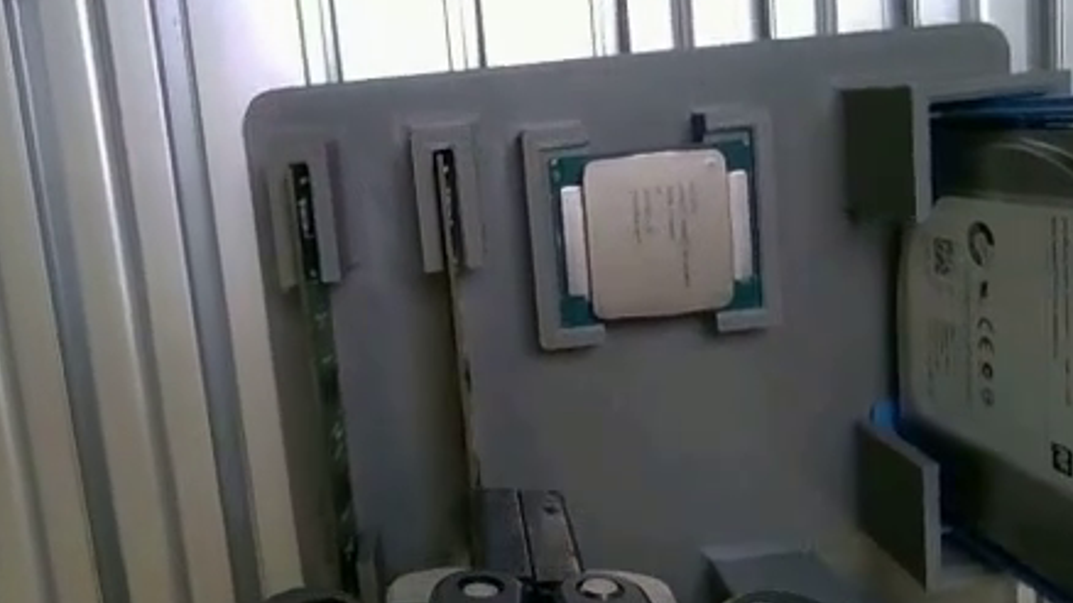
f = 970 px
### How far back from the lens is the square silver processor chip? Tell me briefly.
24.9 cm from the camera.

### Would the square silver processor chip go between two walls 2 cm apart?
no

